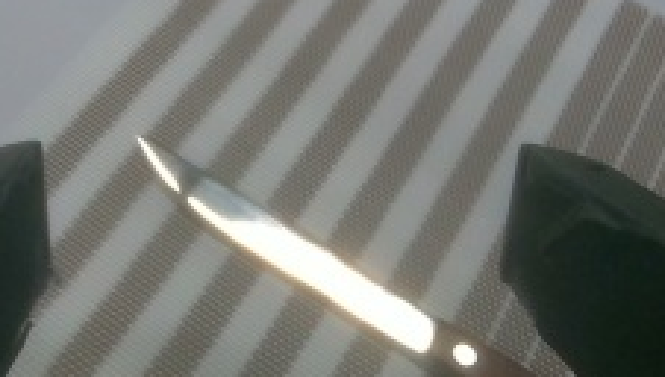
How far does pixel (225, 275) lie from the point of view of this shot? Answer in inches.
7.9 in
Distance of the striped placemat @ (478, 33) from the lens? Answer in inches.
10.0 in
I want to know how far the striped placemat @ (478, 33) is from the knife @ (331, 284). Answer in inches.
4.5 in
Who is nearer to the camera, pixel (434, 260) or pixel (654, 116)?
pixel (434, 260)
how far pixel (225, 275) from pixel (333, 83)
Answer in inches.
3.1 in
